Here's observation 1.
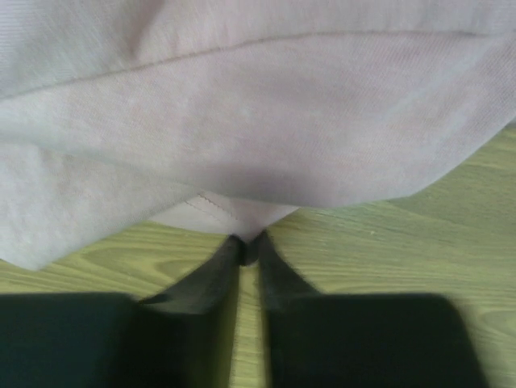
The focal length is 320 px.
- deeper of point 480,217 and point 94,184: point 480,217
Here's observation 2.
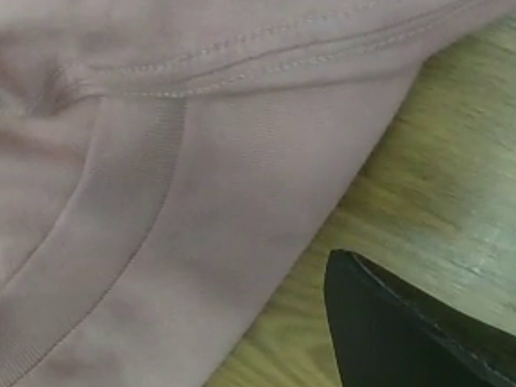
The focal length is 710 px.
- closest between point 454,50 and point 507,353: point 507,353
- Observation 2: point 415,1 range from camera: 14.4 cm
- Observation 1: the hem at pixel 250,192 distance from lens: 10.6 cm
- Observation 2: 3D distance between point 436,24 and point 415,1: 0.8 cm
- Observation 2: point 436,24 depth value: 14.9 cm
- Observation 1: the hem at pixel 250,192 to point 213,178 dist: 1.4 cm
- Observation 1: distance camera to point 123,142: 9.0 cm
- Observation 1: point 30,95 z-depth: 8.6 cm
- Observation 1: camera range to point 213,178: 10.0 cm
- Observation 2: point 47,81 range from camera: 15.9 cm
